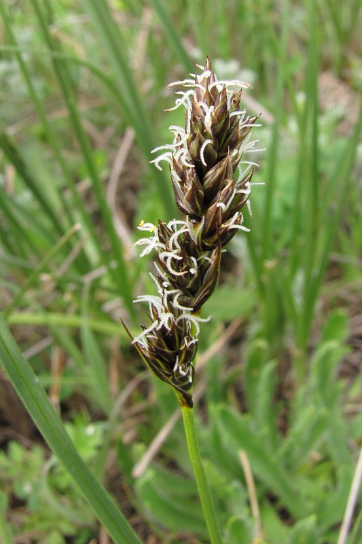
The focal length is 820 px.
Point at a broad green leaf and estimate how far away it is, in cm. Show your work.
Position in the image: (259, 457)
Opposite edges: (218, 407), (302, 515)
Size in pixels = √((302 - 218)² + (515 - 407)²) = 137 px
Real size ≈ 2.0 cm
Distance = focal length · real size / size in pixels = 820 · 2.0 / 137 = 12.0 cm
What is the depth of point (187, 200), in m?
0.069
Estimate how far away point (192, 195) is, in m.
0.068
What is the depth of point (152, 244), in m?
0.070
